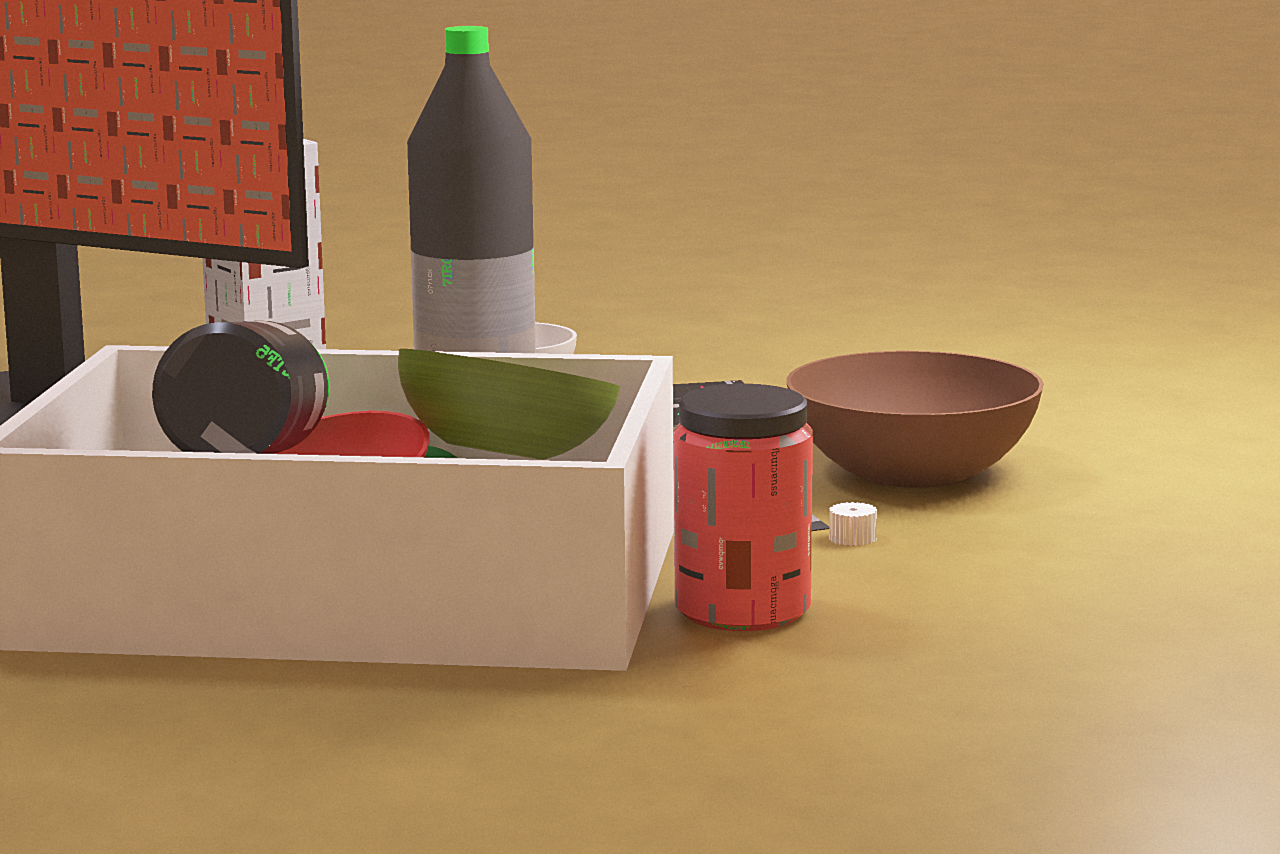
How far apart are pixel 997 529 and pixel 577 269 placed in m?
0.889

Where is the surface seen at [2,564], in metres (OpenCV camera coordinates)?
(-0.369, 0.080, 1.523)

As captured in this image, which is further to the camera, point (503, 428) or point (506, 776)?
point (503, 428)

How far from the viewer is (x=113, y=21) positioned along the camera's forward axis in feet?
6.240

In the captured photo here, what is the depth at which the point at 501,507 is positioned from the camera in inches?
58.20

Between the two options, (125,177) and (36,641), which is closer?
(36,641)

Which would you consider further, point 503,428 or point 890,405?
point 890,405

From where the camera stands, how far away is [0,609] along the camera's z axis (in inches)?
60.26

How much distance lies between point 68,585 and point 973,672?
0.523 m

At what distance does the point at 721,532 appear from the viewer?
60.52 inches

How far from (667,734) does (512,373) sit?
0.276m

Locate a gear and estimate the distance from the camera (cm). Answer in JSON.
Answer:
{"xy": [853, 524], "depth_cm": 170.9}

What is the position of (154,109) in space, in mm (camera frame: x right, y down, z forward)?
(-352, -230, 1904)

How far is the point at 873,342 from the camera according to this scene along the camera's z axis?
7.387 ft

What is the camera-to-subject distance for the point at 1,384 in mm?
2099

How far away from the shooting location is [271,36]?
184.3 cm

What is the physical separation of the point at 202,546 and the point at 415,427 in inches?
7.42

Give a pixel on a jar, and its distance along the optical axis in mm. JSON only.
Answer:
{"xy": [240, 388], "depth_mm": 1532}

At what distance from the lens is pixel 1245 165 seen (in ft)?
10.105
